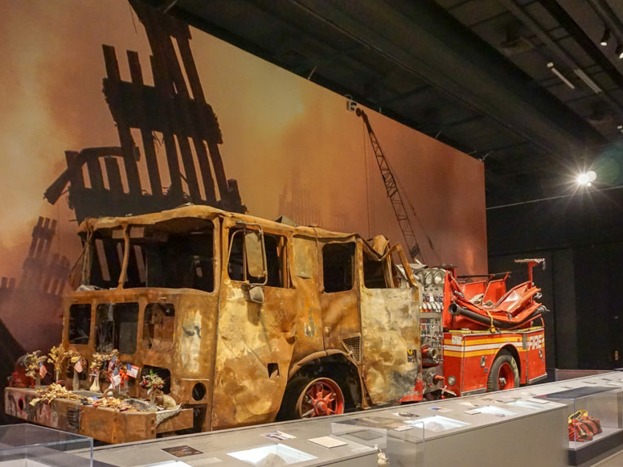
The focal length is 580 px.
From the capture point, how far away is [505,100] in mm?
9695

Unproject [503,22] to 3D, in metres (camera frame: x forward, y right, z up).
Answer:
(8.29, 2.72, 2.99)

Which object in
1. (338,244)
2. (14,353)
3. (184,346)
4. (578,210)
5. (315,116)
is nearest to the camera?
(184,346)

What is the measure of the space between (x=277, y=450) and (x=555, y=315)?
13.2m

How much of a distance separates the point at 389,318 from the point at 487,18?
475cm

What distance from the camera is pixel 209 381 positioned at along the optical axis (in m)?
4.31

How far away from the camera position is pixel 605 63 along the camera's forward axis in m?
9.33

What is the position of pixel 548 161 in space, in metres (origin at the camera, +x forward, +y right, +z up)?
(14.00, 5.67, 1.71)

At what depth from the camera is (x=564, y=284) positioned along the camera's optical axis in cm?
1480

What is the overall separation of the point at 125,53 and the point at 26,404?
12.0 feet

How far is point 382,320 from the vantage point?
19.5 ft

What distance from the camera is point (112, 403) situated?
4.05m

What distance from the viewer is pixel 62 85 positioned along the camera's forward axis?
5663 millimetres

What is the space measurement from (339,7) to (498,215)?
10.6 meters

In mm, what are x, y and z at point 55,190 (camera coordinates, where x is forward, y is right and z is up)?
(5511, -2432, 413)

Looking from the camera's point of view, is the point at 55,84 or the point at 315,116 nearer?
the point at 55,84

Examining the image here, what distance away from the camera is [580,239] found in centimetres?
1448

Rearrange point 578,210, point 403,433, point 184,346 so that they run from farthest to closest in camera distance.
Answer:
point 578,210 → point 184,346 → point 403,433

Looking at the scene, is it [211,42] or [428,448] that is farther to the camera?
[211,42]

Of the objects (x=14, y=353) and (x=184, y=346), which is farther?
(x=14, y=353)

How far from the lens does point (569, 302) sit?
14734 mm

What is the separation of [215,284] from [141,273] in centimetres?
162

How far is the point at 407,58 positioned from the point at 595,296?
31.4ft
